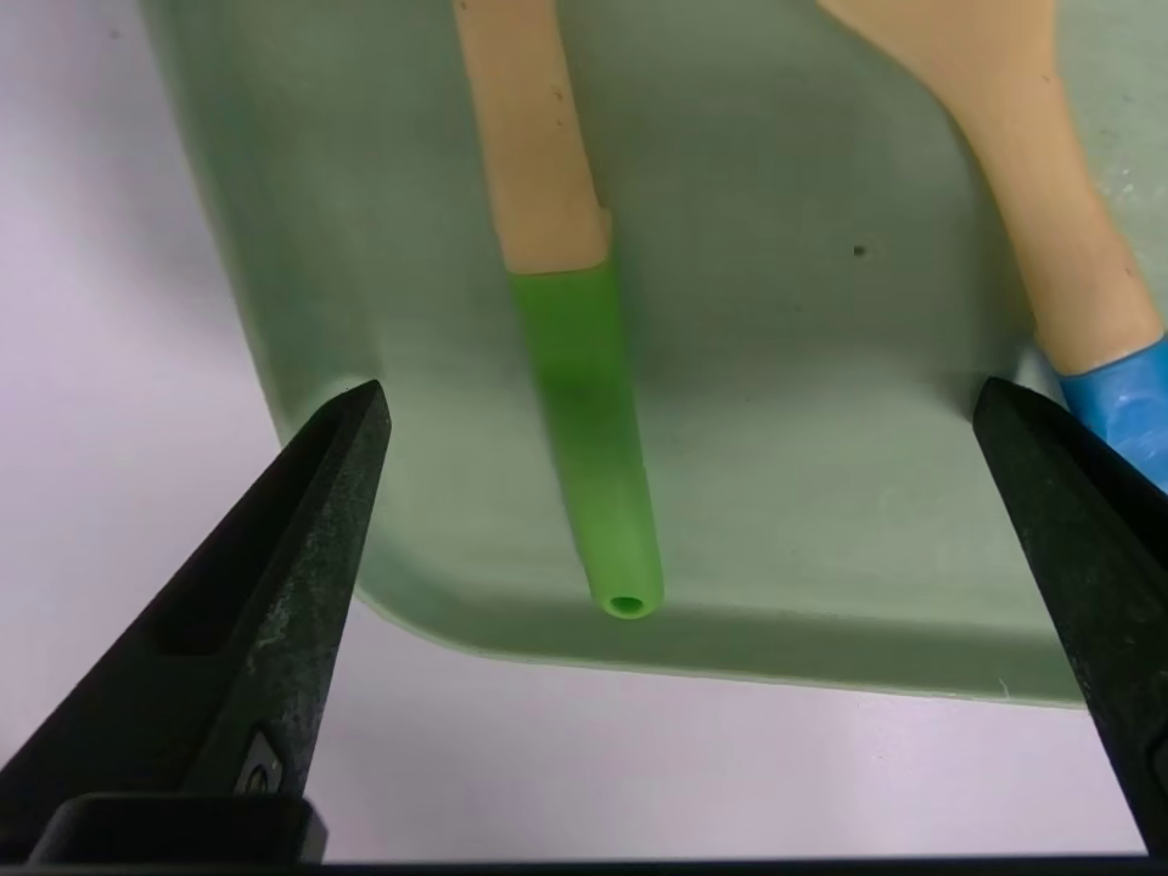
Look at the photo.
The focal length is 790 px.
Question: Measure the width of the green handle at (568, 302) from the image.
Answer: 14 mm.

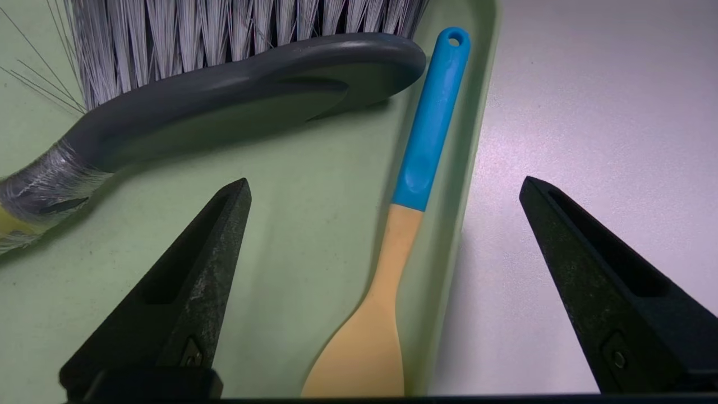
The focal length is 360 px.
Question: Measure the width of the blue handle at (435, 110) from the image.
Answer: 15 mm.

